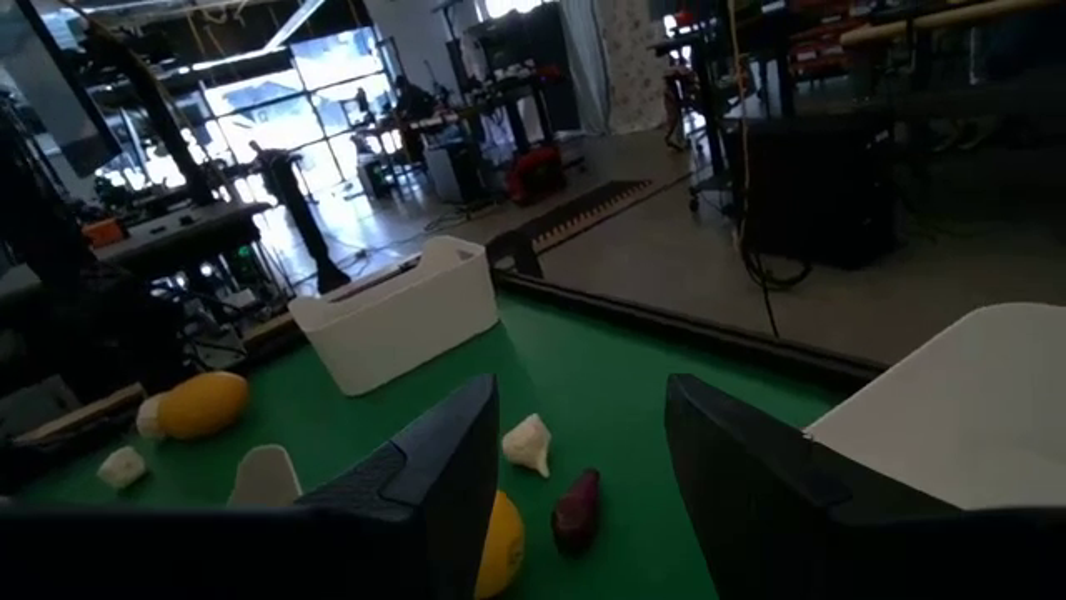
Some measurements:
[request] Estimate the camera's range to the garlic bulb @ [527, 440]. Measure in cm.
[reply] ~34.8 centimetres
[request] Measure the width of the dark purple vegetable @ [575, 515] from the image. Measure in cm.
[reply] ~2.5 centimetres
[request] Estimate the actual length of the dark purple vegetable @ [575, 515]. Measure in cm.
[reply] ~3.8 centimetres
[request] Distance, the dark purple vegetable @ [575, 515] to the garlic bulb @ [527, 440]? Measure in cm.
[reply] ~7.1 centimetres
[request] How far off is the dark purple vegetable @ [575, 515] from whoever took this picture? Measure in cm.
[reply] ~28.7 centimetres
